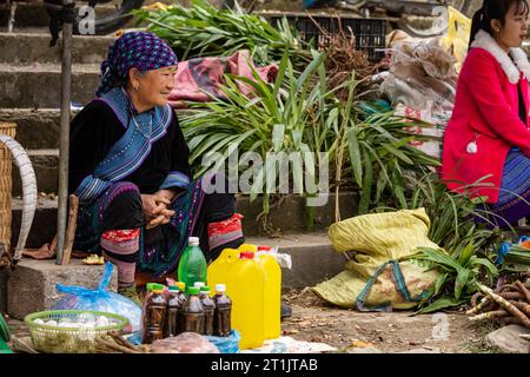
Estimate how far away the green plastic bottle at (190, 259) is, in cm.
729.0
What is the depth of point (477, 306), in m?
7.811
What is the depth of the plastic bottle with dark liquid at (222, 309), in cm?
681.6
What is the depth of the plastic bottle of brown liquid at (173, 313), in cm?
673.6
